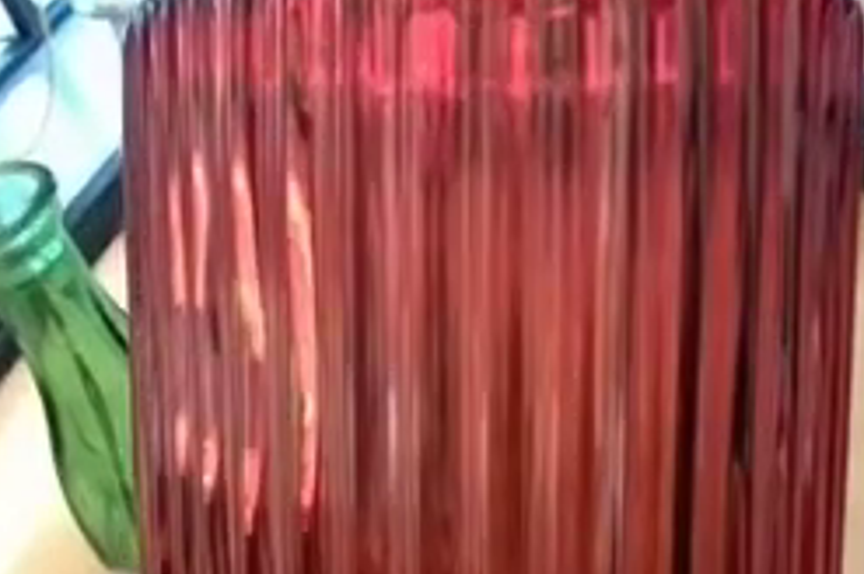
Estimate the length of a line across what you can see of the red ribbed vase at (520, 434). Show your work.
Real span ~ 4.8 cm
Opposite edges: (138, 434), (844, 434)
Span in pixels = 844 - 138 = 706 px
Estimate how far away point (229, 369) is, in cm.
7.3
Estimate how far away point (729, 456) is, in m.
0.070
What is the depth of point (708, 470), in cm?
6.8
